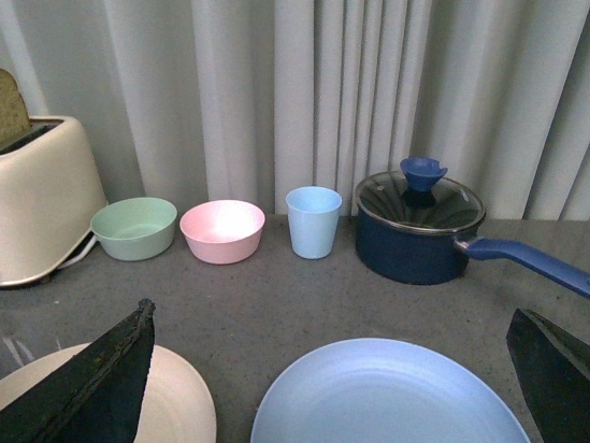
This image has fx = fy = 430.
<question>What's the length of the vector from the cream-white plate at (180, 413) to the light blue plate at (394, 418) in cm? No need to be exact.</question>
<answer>19 centimeters.</answer>
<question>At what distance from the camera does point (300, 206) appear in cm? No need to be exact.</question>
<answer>63 centimeters.</answer>
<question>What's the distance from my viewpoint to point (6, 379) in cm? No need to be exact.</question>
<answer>38 centimeters.</answer>
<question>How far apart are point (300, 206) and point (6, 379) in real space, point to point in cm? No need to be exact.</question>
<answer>40 centimeters.</answer>
